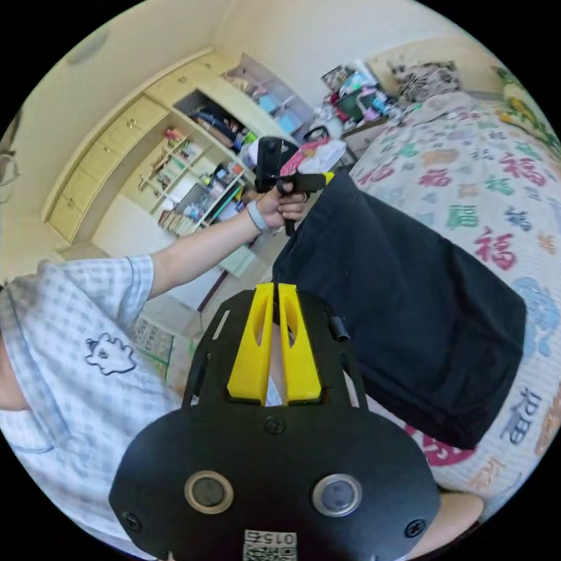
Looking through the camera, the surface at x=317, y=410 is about 2 inches away.
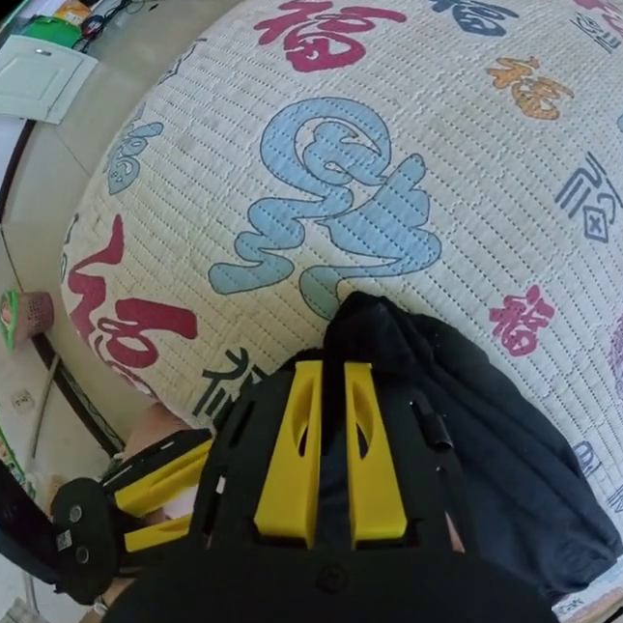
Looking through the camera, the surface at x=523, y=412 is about 7 inches away.
